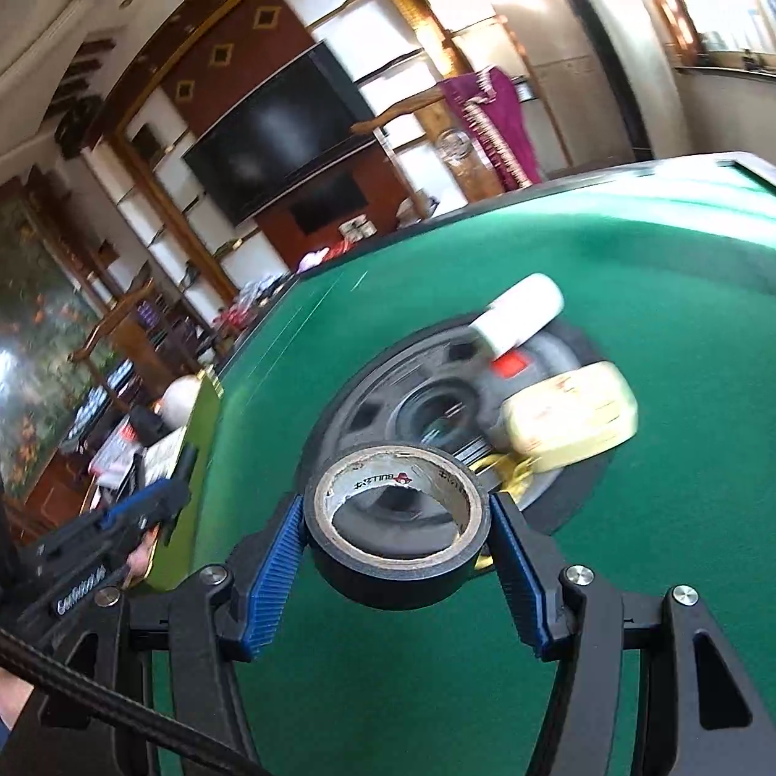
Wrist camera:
The small white bottle at <534, 299> lies at roughly 240 mm from the camera.
From the image, the width of the tape roll is estimated at 51 mm.
The tape roll sits 90 mm from the camera.
